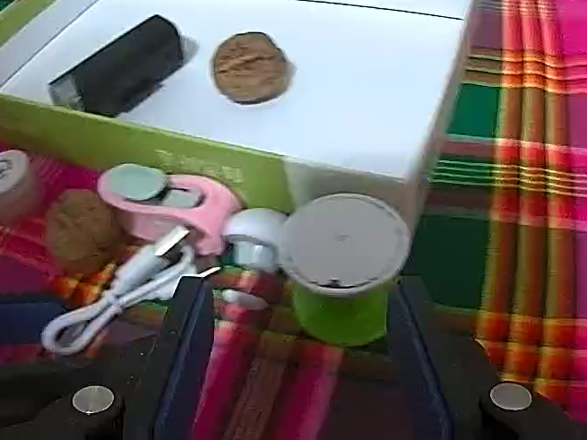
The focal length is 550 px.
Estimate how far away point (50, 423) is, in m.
0.070
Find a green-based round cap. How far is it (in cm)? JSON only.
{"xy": [344, 271], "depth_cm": 13.6}
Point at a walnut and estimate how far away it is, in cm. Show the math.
Pixel: (252, 71)
Edges: (223, 41), (275, 98)
Apparent span = √((275 - 223)² + (98 - 41)²) = 77 px
True span ≈ 3.2 cm
Depth = focal length × true span / apparent span = 550 × 3.2 / 77 = 22.9 cm
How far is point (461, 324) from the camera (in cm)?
15.3
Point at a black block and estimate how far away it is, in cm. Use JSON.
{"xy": [120, 69], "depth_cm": 23.4}
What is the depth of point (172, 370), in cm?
8.7
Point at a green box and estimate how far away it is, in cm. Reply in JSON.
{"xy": [156, 141], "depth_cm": 18.4}
